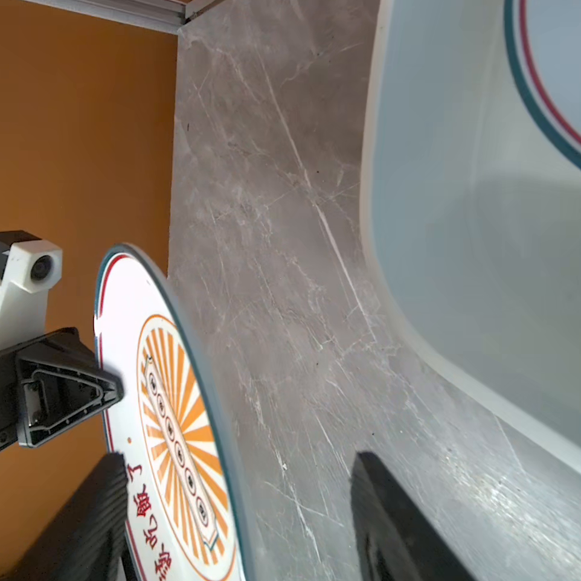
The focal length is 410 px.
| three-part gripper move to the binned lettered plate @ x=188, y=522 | left: 2 cm, down: 13 cm and forward: 6 cm |
